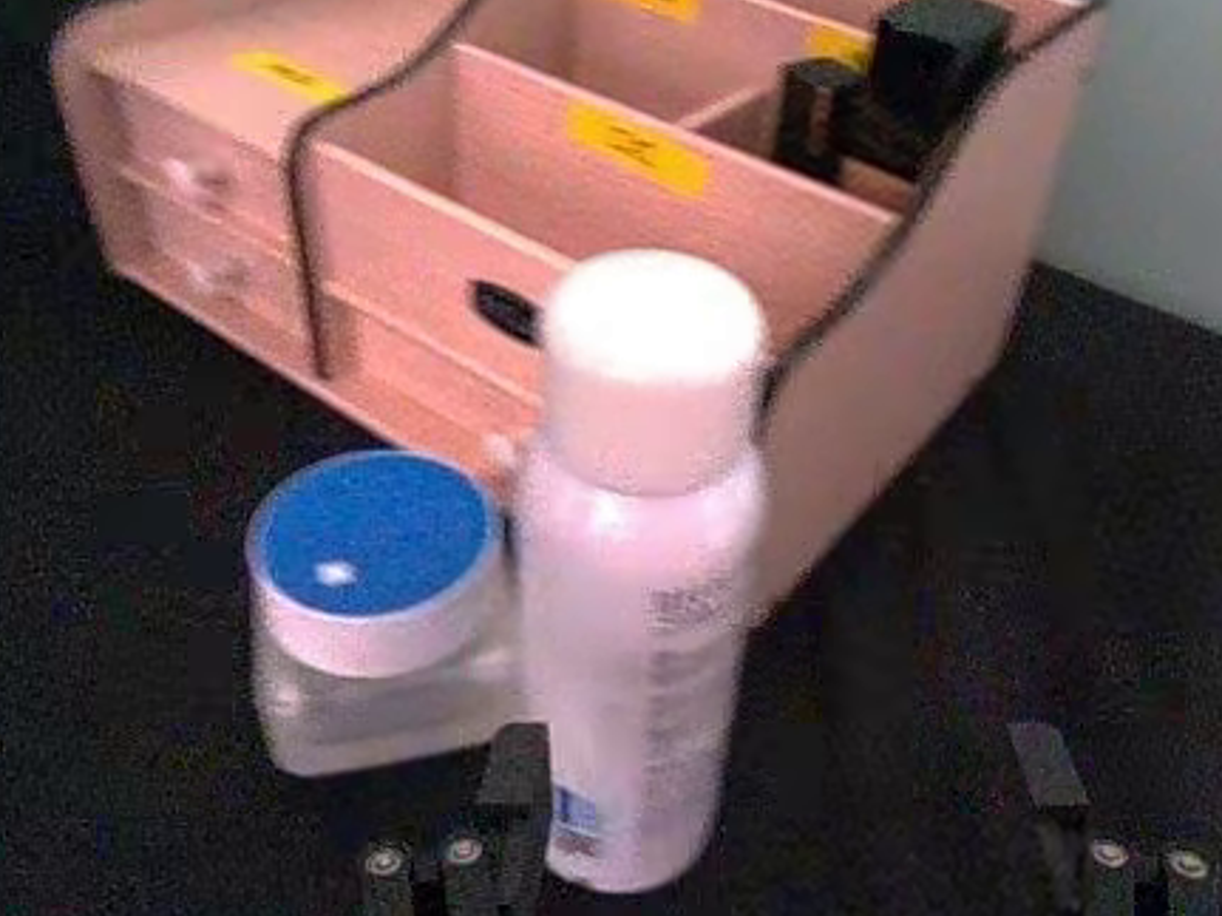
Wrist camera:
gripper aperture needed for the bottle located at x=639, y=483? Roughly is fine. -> 41 millimetres
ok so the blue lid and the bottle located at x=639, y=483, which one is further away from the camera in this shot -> The blue lid
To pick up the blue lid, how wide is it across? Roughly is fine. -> 53 millimetres
